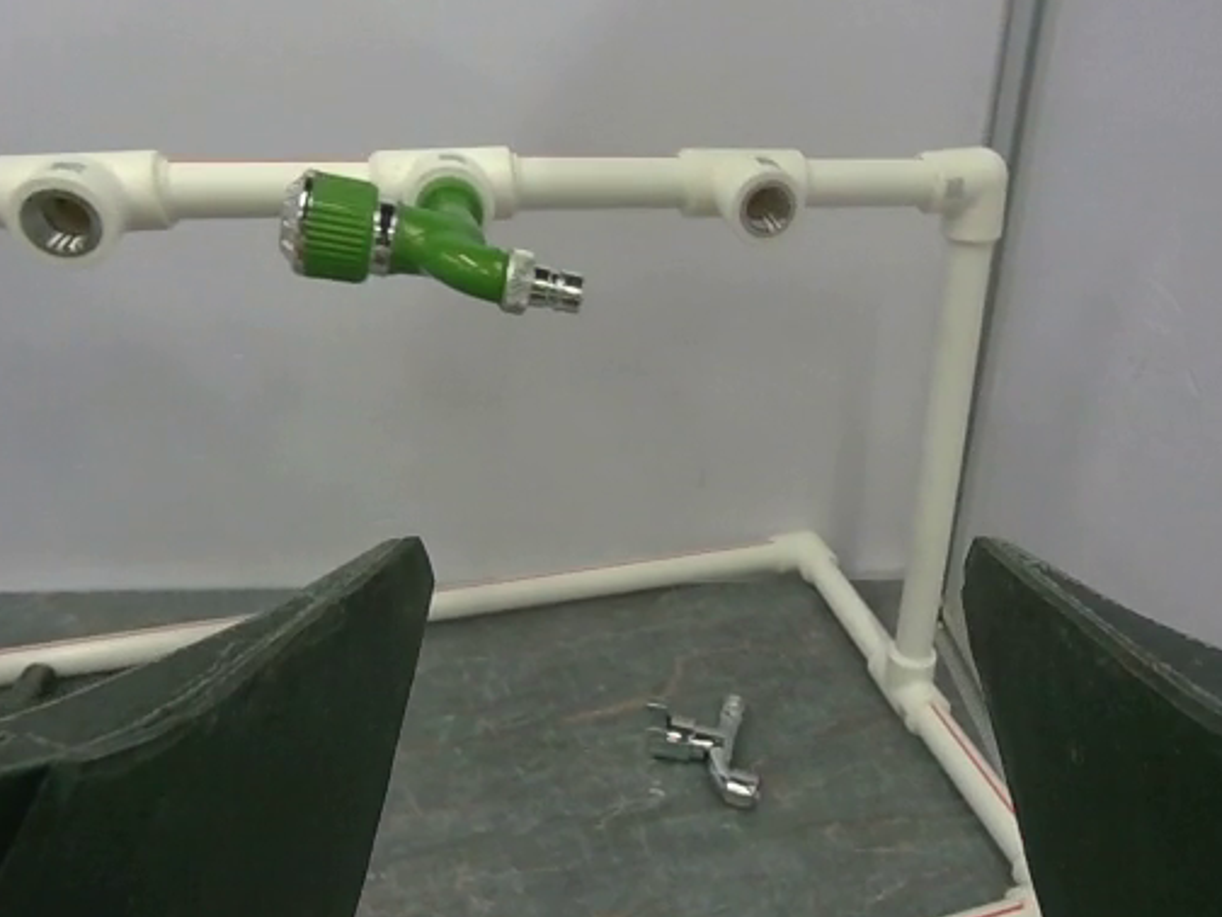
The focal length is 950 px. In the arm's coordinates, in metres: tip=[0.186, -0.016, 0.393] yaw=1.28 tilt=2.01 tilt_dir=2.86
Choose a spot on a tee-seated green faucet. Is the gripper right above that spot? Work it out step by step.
Tee-seated green faucet: pixel (347, 236)
Spot straight below the gripper: below the picture
Gap right in the picture ≈ -0.118 m
Gap up in the picture ≈ 0.194 m
Picture right, in the arm's axes = (cos(yaw), sin(yaw)) = (cos(1.28), sin(1.28)) = (0.287, 0.958)
Picture up, in the arm's axes = (-sin(yaw), cos(yaw)) = (-0.958, 0.287)
Move = gap right * picture right + gap up * picture up = -0.118 * (0.287, 0.958) + 0.194 * (-0.958, 0.287) = (-0.220, -0.057) m
Goal = tip + move = (0.186, -0.016) + (-0.220, -0.057) = (-0.034, -0.073) m
Length of the move = sqrt((-0.220)^2 + (-0.057)^2) = 0.227 m
Lined up (within 0.02 m)? 0.227 >= 0.02, so no
